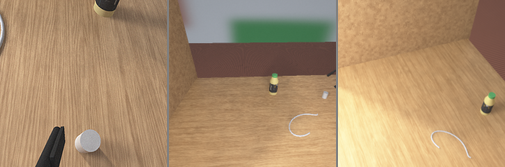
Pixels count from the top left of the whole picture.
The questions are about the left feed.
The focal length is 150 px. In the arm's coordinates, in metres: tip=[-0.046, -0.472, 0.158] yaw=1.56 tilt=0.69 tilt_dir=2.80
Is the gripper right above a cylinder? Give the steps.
Cylinder: pixel (87, 141)
Spot straight below the gripper: (90, 142)
Error right in the picture ≈ -0.004 m
Error up in the picture ≈ 0.001 m
Picture right, in the arm's axes = (cos(yaw), sin(yaw)) = (cos(1.56), sin(1.56)) = (0.011, 1.000)
Picture up, in the arm's axes = (-sin(yaw), cos(yaw)) = (-1.000, 0.011)
Move = error right × picture right + error up × picture up = -0.004 × (0.011, 1.000) + 0.001 × (-1.000, 0.011) = (-0.001, -0.004) m
Target = tip + move = (-0.046, -0.472) + (-0.001, -0.004) = (-0.047, -0.476) m
Length of the move = √((-0.001)² + (-0.004)²) = 0.004 m
Lined up (within 0.02 m)? 0.004 < 0.02, so yes
